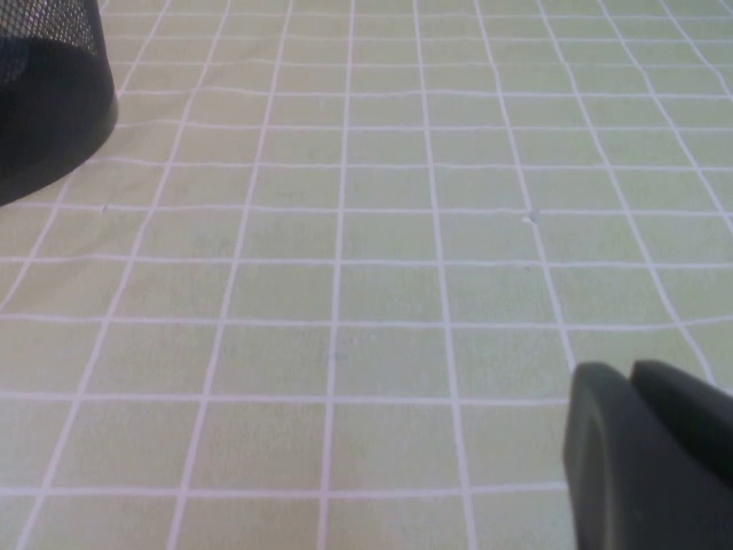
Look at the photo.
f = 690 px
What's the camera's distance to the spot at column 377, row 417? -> 30.6 cm
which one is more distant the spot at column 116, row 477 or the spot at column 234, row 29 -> The spot at column 234, row 29
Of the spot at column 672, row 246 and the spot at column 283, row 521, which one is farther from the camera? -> The spot at column 672, row 246
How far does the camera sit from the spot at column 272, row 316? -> 35.4 cm
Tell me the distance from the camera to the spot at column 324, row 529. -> 26.6 cm
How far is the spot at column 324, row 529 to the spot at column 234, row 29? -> 48.6 cm
